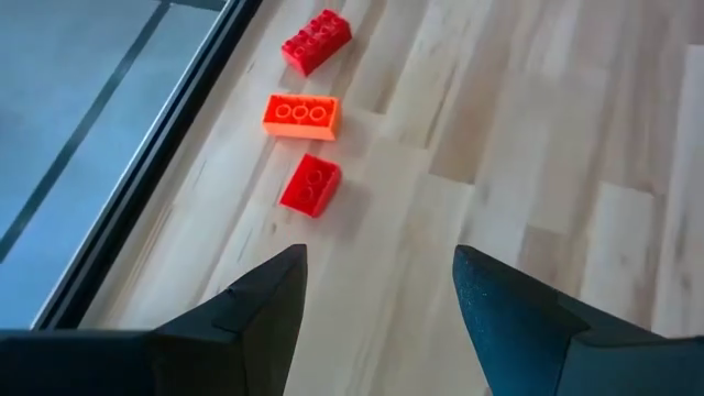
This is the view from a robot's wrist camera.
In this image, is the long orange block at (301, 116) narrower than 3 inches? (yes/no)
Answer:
yes
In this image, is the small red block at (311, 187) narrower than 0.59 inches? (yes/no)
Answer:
no
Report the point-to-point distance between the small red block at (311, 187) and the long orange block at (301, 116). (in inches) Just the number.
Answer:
2.9
